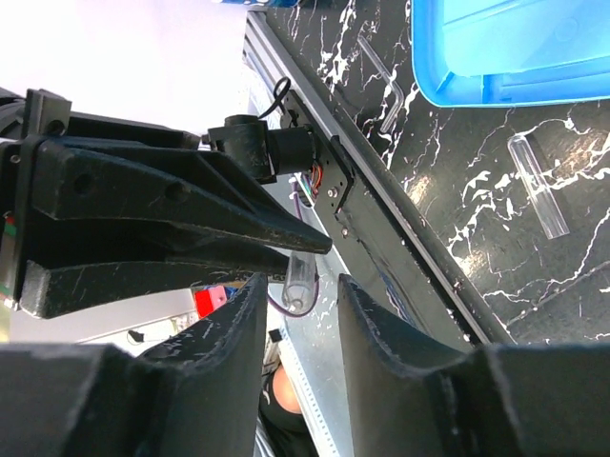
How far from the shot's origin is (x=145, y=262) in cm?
14.8

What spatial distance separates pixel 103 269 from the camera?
0.137m

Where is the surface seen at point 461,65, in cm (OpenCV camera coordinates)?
(11.9, -13.0, 28.7)

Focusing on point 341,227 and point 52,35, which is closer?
point 341,227

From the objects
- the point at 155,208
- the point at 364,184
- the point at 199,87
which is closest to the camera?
the point at 155,208

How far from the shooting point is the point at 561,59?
0.735ft

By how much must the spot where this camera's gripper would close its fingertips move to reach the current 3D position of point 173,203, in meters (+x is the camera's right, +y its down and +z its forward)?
(-0.050, -0.031, -0.006)

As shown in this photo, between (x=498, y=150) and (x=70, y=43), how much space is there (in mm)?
630

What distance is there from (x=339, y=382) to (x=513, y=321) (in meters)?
0.375

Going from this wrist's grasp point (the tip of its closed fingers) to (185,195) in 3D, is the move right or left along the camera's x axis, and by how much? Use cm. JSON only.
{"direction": "left", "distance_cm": 4.6}

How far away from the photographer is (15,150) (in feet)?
0.390

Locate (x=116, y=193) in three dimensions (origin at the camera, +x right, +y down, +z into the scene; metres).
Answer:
(-0.066, -0.013, 0.127)

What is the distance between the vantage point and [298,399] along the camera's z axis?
32.33 inches

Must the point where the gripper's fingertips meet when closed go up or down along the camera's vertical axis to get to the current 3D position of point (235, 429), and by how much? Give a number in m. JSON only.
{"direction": "down", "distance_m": 0.020}

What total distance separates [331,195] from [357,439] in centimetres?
42.7

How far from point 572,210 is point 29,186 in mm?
292

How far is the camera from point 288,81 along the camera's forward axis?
19.82 inches

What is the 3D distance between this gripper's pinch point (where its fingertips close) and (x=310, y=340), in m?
0.570

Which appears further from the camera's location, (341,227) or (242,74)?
(242,74)

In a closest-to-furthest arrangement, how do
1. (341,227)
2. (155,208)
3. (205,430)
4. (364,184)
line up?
1. (205,430)
2. (155,208)
3. (364,184)
4. (341,227)

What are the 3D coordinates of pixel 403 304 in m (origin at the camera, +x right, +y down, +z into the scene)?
(0.107, 0.081, 0.422)

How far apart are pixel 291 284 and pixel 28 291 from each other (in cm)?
9.4

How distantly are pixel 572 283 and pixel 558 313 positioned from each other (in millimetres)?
27

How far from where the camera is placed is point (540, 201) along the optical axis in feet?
0.847

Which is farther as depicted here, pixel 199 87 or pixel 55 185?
pixel 199 87

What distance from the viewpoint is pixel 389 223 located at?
0.417 meters

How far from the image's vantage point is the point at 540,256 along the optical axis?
27.0 cm
